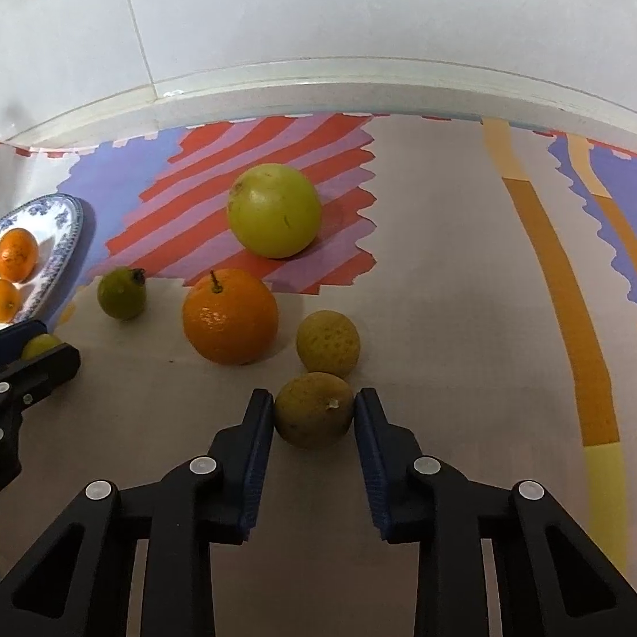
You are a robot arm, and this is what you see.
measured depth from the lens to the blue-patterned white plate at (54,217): 24.3 centimeters
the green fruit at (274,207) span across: 4.7 centimeters
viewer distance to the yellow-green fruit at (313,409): 11.0 centimeters
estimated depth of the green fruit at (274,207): 16.1 centimeters
